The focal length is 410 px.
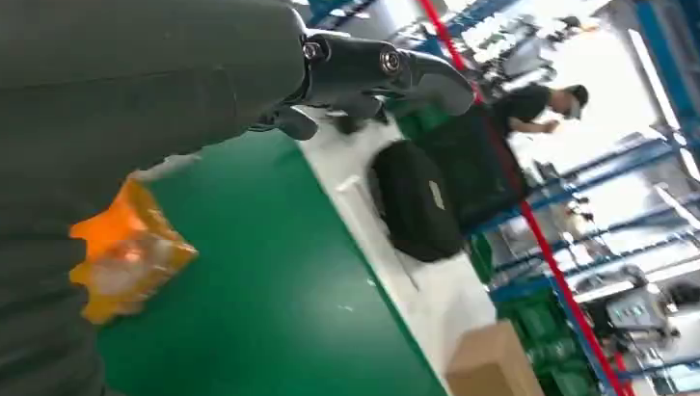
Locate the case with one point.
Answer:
(411, 204)

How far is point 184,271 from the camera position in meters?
0.438

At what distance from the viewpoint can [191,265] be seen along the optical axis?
1.473ft

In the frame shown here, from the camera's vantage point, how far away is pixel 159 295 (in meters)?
0.403

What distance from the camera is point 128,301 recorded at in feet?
1.202
